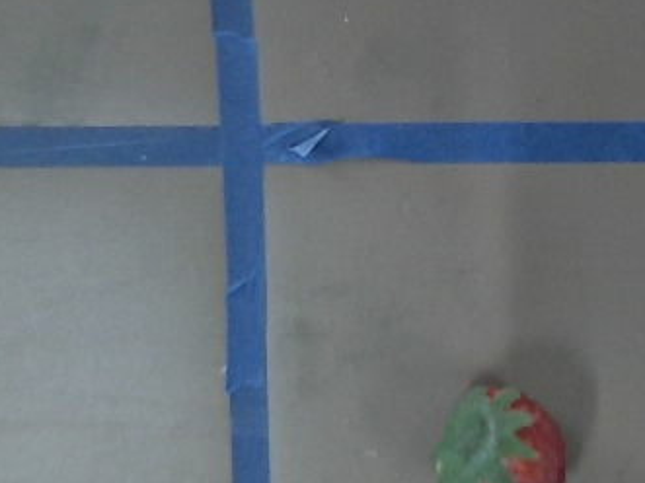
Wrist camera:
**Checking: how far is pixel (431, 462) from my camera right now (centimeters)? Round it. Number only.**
23

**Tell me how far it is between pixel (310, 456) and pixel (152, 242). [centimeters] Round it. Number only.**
7

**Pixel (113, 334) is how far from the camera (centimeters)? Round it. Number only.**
24

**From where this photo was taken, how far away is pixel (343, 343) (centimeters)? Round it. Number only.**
23

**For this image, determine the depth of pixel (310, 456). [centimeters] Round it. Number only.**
24

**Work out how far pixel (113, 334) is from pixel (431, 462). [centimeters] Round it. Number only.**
9

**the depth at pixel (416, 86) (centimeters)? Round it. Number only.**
22

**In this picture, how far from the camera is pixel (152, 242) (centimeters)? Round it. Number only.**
23

